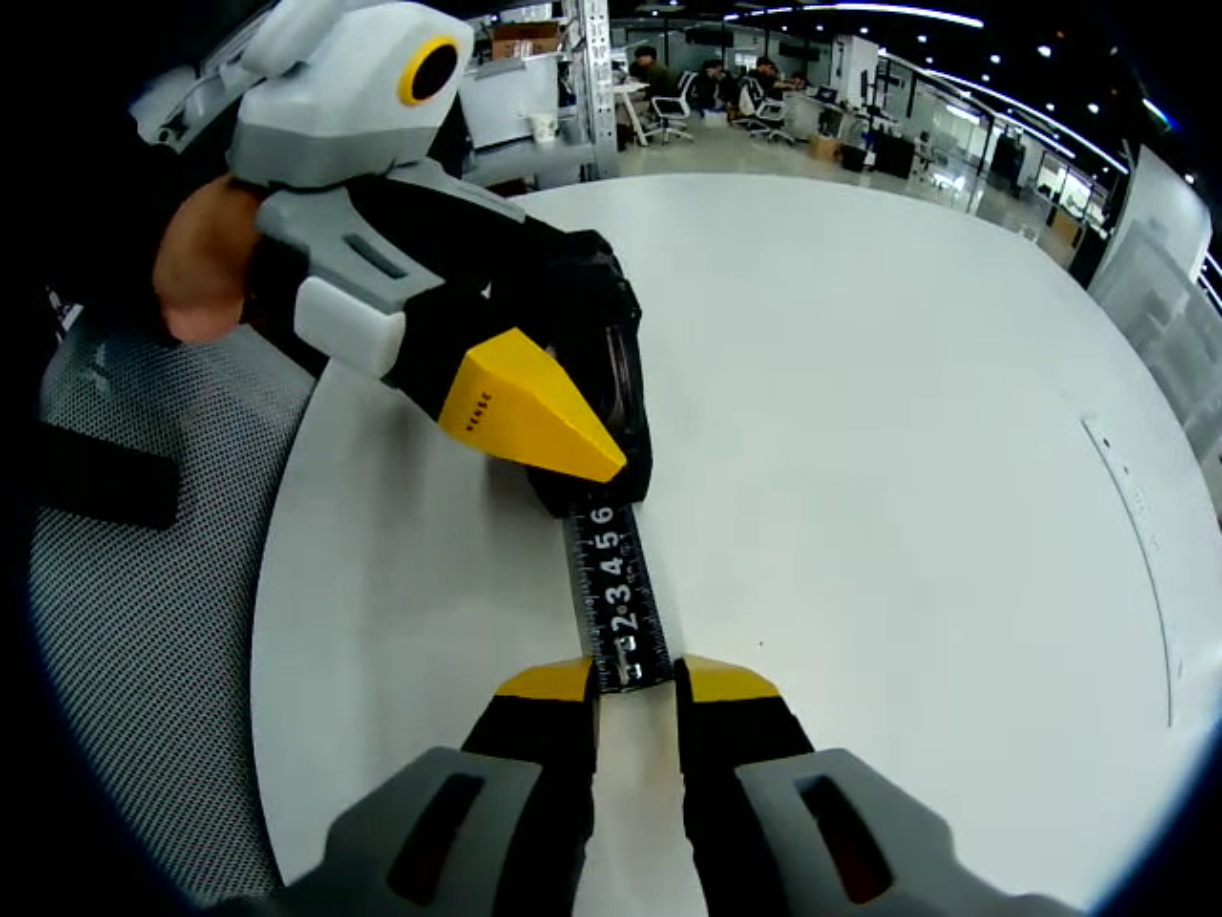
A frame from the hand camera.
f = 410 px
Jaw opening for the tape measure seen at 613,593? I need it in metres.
0.023 m
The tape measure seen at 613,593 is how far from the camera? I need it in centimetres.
12.0 cm
